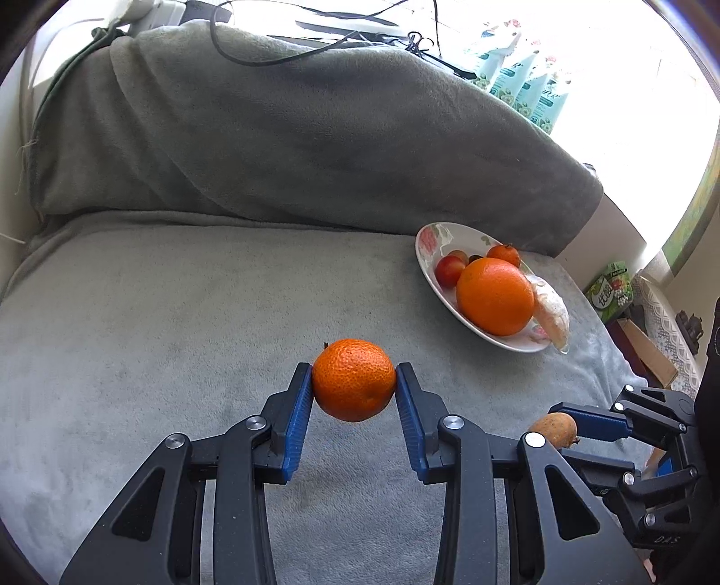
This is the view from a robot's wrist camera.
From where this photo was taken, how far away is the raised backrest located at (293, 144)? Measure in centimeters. 19.8 cm
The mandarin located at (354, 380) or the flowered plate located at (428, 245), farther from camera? the flowered plate
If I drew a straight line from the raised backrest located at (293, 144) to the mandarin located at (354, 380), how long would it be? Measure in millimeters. 190 mm
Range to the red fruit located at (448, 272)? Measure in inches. 9.8 in
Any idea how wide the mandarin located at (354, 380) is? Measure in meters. 0.034 m
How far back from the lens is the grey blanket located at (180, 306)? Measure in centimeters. 17.4 cm
